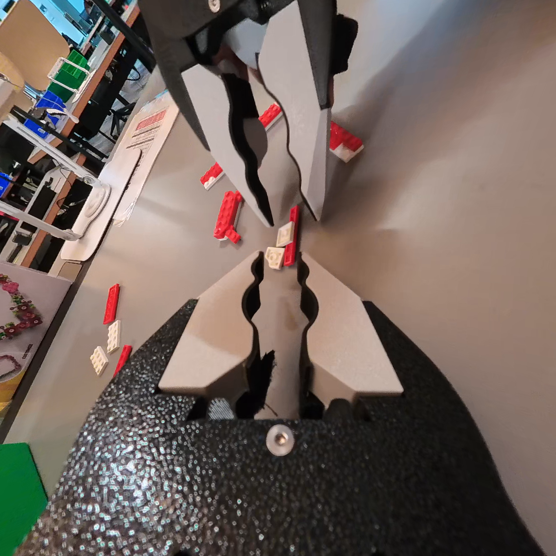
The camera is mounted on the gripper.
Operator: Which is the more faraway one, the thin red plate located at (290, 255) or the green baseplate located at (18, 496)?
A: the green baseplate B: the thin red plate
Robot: A
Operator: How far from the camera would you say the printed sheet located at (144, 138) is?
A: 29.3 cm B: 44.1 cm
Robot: B
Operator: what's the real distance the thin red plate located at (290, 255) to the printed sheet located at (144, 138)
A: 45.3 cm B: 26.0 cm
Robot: A
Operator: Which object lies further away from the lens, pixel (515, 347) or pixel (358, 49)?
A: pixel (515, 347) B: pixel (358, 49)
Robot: B
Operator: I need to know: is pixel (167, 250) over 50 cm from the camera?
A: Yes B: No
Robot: B
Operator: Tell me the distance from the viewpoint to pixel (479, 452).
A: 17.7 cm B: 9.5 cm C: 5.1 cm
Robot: C
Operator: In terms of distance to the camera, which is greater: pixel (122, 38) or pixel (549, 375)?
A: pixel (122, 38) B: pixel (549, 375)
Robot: A
